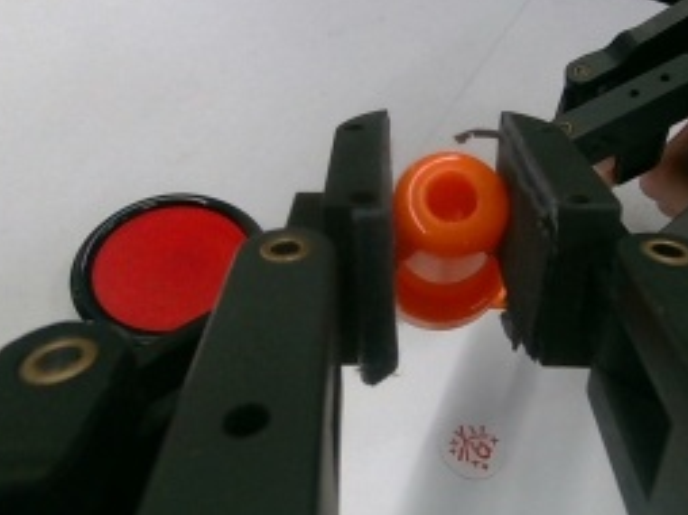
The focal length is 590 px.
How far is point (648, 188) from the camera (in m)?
0.217
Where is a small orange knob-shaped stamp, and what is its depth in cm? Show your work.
Position in the image: (448, 204)
Endpoints: (450, 153), (450, 326)
Apparent span = 326 - 153 = 173 px
Real span ≈ 3.1 cm
Distance from the camera = focal length * real span / apparent span = 590 * 3.1 / 173 = 10.6 cm
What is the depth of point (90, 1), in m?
0.333
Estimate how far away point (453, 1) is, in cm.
40.1
